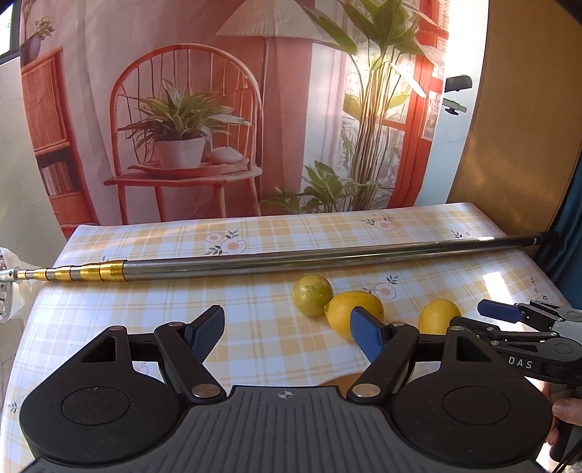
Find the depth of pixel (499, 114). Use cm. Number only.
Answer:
44.2
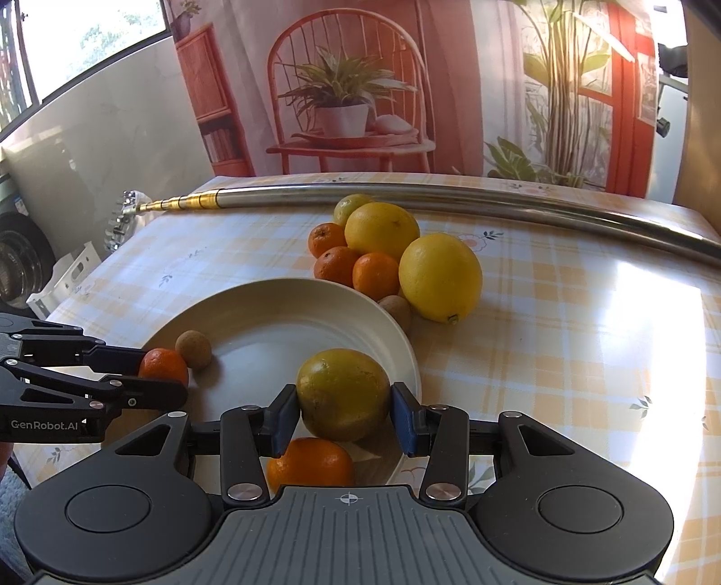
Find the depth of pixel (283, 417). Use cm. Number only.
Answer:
10.6
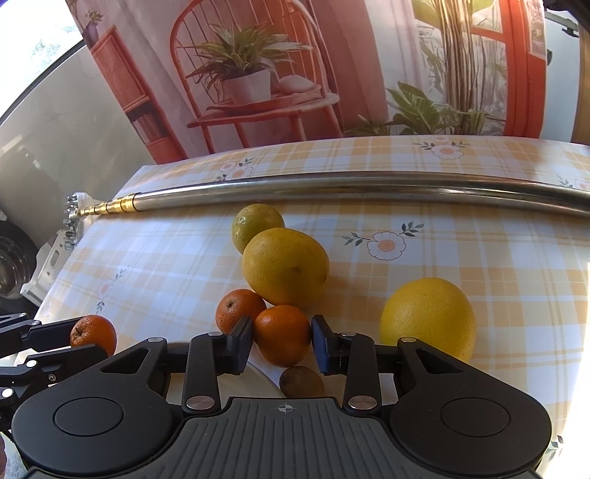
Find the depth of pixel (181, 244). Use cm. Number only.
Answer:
29.5
